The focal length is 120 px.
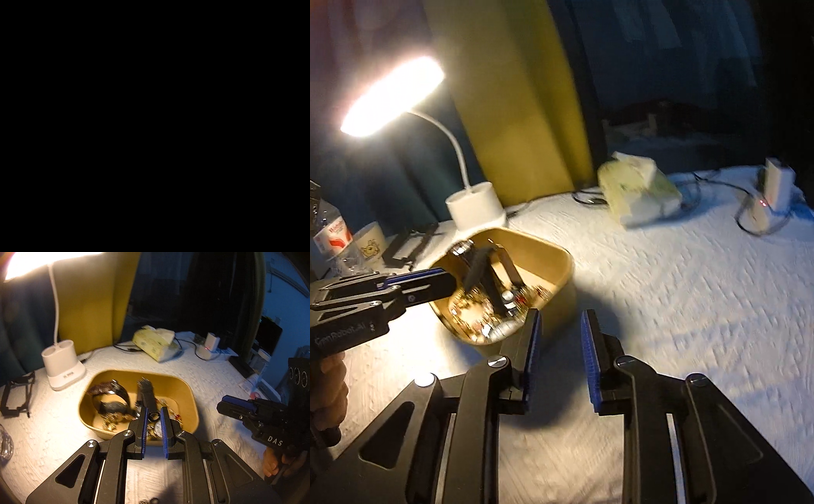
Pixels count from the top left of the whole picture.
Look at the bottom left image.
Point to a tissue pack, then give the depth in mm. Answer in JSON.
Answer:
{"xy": [156, 344], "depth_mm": 310}

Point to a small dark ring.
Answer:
(154, 417)

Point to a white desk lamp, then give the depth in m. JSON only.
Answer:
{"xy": [62, 366], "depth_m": 0.226}

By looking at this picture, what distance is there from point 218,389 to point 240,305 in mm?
831

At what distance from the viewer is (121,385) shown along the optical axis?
0.221 metres

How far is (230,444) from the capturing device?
16.6cm

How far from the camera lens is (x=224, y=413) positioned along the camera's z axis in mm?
137

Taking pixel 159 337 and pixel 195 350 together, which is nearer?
pixel 159 337

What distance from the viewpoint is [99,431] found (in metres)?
0.118

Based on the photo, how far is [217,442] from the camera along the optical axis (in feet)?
0.217

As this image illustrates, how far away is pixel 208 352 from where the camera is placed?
38.5cm

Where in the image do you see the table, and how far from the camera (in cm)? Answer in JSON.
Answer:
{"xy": [203, 376], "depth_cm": 31.6}

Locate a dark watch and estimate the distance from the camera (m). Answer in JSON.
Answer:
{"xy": [110, 391], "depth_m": 0.146}

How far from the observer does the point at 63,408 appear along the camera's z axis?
178mm

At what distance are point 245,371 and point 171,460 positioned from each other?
386 millimetres

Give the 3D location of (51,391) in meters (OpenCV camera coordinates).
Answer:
(-0.232, 0.029, 0.198)

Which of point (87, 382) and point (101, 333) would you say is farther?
point (101, 333)

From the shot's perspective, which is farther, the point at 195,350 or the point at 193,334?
the point at 193,334

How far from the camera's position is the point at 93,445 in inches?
2.53

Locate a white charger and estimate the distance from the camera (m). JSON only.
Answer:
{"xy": [210, 344], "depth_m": 0.383}

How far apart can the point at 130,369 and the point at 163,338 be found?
0.414 ft

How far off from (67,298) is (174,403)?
13.91 inches

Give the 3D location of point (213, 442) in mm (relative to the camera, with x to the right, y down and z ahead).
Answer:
(41, 45, 67)
